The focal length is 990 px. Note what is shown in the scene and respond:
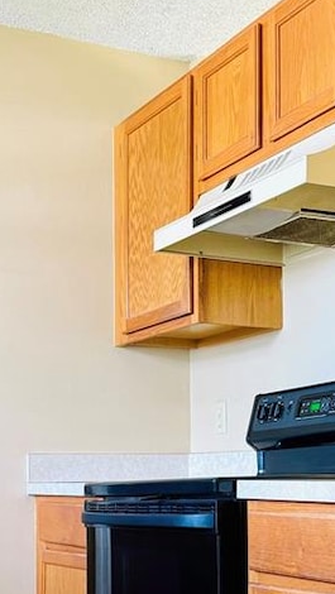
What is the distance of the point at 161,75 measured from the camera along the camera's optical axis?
150 inches

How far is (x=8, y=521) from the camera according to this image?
3211mm

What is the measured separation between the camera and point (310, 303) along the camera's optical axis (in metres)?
3.08

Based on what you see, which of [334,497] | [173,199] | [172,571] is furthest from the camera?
[173,199]

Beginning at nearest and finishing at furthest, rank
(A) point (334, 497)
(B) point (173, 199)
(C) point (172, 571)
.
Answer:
(A) point (334, 497) → (C) point (172, 571) → (B) point (173, 199)

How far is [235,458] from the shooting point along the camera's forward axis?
335 centimetres

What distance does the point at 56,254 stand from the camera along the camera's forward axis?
3.49 meters

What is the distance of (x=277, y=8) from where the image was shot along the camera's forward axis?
2.73 metres

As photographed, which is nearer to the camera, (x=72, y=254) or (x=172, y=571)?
(x=172, y=571)

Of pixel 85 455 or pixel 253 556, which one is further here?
pixel 85 455

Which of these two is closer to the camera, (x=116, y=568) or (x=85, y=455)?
(x=116, y=568)

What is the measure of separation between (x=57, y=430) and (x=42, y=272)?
55cm

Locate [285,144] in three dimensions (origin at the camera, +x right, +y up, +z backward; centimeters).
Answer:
(30, 39, -268)

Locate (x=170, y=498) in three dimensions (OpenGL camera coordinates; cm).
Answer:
(1, -46, -225)

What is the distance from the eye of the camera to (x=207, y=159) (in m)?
3.04

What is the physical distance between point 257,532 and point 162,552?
36 cm

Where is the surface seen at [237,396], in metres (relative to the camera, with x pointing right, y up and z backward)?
(0.24, -0.34, -3.41)

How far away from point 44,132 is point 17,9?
0.39 m

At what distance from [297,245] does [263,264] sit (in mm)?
156

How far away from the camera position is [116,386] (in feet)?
11.6

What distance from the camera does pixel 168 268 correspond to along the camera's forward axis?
3.27 meters

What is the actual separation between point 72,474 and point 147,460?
298 mm

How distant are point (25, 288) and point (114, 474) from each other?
712mm
